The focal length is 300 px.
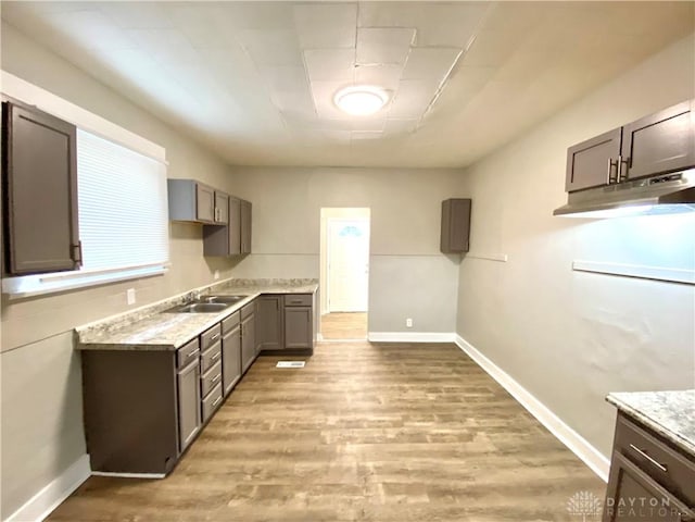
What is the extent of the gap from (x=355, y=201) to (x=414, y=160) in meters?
1.07

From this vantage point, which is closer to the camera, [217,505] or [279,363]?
[217,505]

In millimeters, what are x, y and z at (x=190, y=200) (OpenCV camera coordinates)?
(-1534, -589, 2959)

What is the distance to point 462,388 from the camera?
3332 millimetres

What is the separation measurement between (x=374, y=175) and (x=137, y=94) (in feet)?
10.4

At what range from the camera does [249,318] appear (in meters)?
3.68

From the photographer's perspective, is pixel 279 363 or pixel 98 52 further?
pixel 279 363

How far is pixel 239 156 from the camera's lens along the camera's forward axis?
13.4 ft

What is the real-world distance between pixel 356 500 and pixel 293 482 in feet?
1.44

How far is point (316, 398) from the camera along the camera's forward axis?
3.10 metres

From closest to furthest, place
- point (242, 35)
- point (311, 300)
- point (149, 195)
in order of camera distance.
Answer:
point (242, 35), point (149, 195), point (311, 300)

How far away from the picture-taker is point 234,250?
13.1 feet

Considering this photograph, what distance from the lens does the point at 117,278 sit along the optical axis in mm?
2285

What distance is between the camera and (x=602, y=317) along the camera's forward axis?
213 centimetres

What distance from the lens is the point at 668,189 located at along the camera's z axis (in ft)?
4.08

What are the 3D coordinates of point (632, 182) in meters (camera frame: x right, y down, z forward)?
(1.44, -0.40, 1.53)

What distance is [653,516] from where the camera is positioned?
1.15m

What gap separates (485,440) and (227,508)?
195cm

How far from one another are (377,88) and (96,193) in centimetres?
211

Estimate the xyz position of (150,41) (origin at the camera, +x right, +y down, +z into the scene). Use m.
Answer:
(-1.09, -1.21, 1.67)

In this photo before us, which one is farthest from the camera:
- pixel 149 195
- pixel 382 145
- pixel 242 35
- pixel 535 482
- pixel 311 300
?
pixel 311 300

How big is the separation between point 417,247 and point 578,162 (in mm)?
3022

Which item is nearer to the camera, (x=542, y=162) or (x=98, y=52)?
(x=98, y=52)
